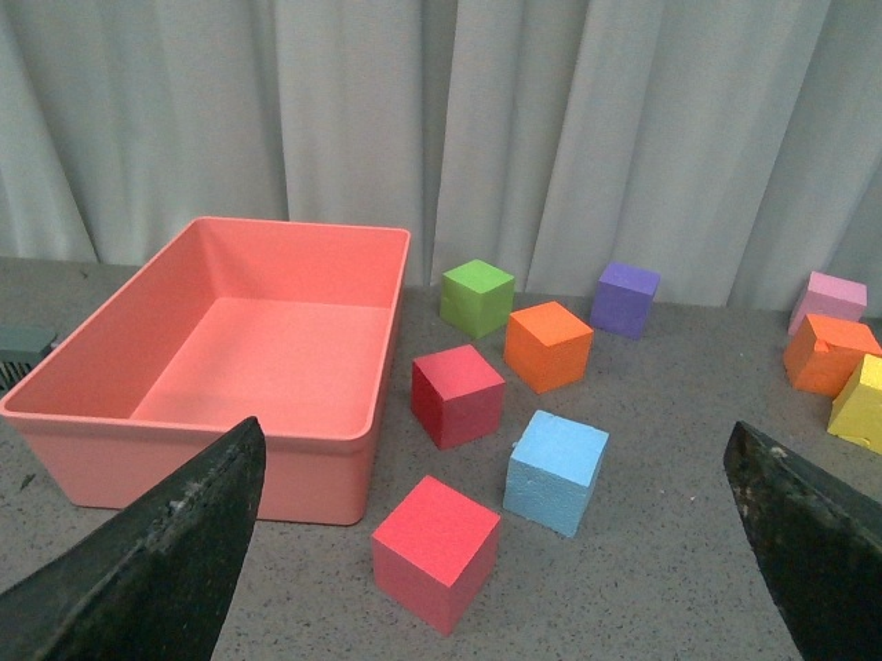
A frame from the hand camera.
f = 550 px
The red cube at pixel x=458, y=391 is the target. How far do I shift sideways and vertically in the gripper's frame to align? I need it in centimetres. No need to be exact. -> Go 1 cm right and 20 cm down.
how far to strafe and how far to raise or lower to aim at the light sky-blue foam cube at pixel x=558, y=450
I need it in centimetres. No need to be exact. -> Shift it 8 cm right and 21 cm down.
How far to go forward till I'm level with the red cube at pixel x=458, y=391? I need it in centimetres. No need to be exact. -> 29 cm.
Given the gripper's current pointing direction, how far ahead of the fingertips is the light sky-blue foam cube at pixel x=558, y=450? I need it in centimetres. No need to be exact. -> 23 cm in the pointing direction.
